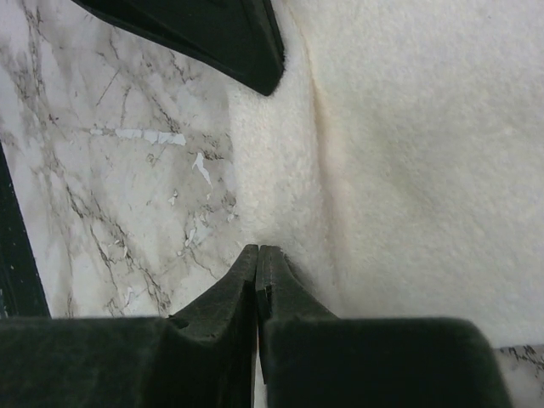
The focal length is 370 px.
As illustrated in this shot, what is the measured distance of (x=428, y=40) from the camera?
11.5cm

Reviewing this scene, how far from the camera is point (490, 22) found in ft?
0.347

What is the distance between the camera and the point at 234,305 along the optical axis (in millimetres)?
85

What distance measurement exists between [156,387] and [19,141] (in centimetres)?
34.0

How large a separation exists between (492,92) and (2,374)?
0.123 metres

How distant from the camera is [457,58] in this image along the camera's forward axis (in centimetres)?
11.0

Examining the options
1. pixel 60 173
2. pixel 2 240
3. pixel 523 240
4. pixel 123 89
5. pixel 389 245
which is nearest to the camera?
pixel 523 240

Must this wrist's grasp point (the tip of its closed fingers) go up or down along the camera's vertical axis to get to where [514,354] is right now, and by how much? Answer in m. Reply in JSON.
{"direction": "down", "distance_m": 0.028}

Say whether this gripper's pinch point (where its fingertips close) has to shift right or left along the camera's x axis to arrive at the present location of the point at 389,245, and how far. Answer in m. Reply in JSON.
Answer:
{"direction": "right", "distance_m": 0.045}

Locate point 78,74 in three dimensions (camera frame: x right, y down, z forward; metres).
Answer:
(-0.134, -0.090, 0.256)

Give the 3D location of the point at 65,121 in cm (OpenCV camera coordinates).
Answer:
(-14.7, -5.8, 26.3)

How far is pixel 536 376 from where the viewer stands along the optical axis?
0.363 ft

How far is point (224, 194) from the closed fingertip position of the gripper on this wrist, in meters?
0.044

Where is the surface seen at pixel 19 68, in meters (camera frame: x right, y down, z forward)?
(-0.207, -0.112, 0.305)

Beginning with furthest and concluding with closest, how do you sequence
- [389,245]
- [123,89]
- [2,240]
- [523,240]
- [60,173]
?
[2,240] > [60,173] > [123,89] > [389,245] > [523,240]

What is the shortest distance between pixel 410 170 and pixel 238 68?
0.252ft

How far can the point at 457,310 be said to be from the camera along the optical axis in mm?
116

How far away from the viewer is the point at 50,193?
27.0cm

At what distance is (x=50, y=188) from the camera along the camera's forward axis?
27.0cm

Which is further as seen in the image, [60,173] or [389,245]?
[60,173]

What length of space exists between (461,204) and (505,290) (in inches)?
1.12

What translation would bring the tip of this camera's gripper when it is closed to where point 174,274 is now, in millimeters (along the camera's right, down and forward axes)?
(-48, 18, 49)

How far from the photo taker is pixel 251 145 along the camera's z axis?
6.12 inches

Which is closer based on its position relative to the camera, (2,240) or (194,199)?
(194,199)

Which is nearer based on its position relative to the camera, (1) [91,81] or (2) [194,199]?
(2) [194,199]

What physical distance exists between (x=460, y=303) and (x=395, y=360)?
99mm

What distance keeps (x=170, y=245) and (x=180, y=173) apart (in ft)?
0.128
